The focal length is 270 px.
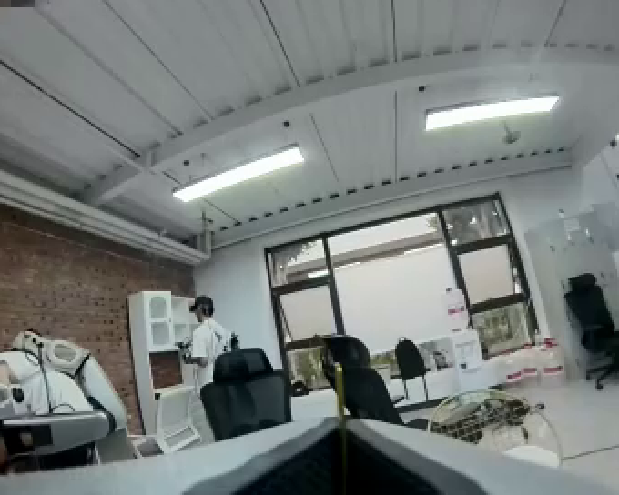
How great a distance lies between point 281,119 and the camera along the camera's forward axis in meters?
2.191

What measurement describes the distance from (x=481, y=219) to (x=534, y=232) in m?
0.898

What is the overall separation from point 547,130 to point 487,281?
2246 millimetres

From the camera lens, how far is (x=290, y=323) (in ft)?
13.518

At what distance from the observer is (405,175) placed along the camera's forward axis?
11.963 feet

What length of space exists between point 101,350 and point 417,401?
3805mm

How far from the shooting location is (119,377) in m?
2.589

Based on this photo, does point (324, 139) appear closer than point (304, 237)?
Yes

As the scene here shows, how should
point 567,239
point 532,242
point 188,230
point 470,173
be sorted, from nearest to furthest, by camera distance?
point 567,239 < point 532,242 < point 470,173 < point 188,230

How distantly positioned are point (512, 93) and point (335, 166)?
206.3 cm

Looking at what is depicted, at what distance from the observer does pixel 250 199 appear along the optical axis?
366.9 cm

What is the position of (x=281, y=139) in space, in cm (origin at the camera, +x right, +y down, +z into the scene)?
(-28.2, -105.9, 267.5)

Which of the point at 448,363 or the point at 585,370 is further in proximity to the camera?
the point at 448,363

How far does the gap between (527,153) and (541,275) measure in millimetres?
1812

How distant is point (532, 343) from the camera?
118.60 inches

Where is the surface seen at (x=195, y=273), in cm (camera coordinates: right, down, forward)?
(-193.8, 41.5, 456.8)

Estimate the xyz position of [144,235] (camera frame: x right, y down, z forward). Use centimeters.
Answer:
(-192.7, -17.7, 305.8)

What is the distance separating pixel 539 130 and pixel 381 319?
11.004ft

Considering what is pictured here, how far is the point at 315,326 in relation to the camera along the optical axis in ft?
13.094

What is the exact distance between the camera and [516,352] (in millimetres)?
2708

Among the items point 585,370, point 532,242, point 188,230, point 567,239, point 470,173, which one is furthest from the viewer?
point 188,230

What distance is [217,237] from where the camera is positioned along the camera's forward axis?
4.412 metres

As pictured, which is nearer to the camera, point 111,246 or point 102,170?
point 102,170
